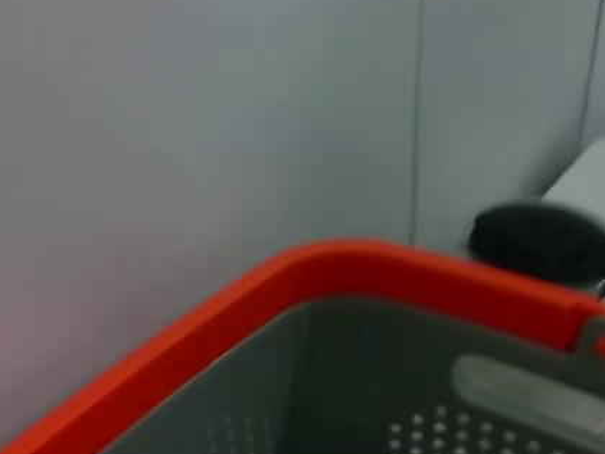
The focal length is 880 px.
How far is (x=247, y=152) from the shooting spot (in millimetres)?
379

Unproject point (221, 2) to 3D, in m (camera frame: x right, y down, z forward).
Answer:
(-0.031, -0.086, 0.334)

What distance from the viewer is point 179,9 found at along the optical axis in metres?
0.316

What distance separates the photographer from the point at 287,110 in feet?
1.297

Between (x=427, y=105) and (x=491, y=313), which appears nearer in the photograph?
(x=491, y=313)

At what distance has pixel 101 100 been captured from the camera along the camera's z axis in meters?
0.296

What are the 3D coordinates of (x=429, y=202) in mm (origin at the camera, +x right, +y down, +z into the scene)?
(82, -16, 565)

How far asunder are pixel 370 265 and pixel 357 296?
16 mm

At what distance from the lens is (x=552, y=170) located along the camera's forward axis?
0.798 m

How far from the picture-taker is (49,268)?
300 millimetres

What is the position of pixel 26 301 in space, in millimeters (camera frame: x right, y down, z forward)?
(-93, 25, 296)

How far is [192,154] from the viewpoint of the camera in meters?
0.347

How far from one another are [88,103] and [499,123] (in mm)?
409

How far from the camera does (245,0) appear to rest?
1.137ft

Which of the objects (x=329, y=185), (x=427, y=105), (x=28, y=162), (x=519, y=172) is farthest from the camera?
(x=519, y=172)

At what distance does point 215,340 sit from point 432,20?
251mm

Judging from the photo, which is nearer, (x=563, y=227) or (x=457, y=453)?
(x=457, y=453)

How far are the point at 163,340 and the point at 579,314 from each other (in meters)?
0.153

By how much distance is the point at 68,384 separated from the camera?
325mm

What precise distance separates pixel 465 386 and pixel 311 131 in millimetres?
138

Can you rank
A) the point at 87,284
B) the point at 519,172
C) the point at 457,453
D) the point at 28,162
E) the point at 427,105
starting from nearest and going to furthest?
1. the point at 28,162
2. the point at 87,284
3. the point at 457,453
4. the point at 427,105
5. the point at 519,172

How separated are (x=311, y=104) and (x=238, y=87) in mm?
61

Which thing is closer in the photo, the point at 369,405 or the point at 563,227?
the point at 369,405
